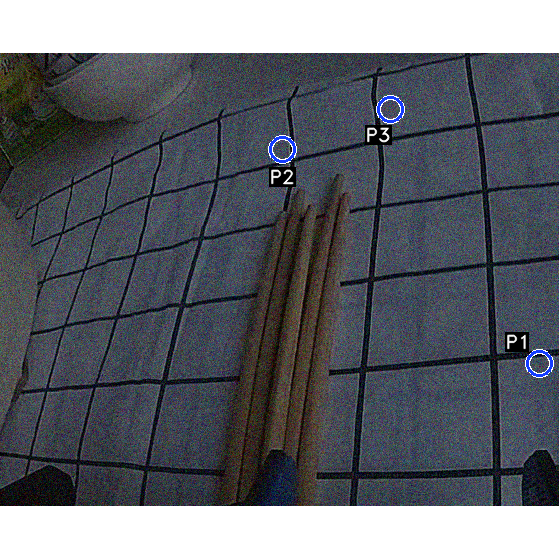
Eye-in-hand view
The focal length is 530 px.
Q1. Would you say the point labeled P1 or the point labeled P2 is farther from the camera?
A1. The point labeled P2.

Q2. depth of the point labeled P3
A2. About 0.238 m.

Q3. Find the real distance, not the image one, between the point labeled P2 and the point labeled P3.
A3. About 0.060 m.

